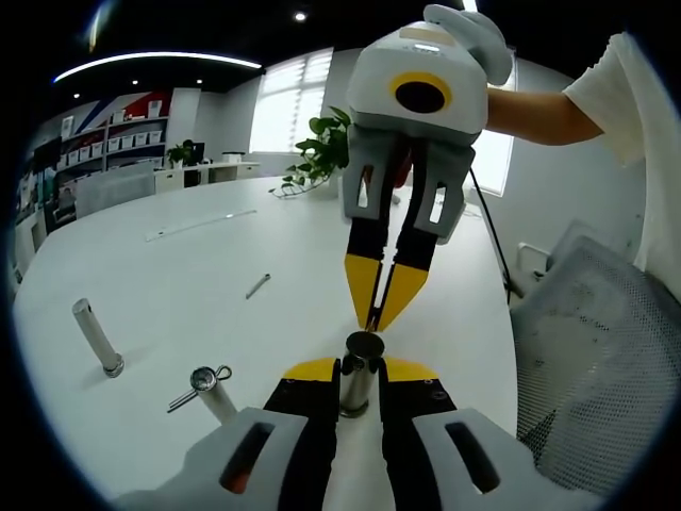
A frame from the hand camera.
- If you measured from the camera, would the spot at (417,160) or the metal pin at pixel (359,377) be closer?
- The metal pin at pixel (359,377)
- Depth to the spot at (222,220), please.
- 427 mm
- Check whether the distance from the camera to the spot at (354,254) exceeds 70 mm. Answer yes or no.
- Yes
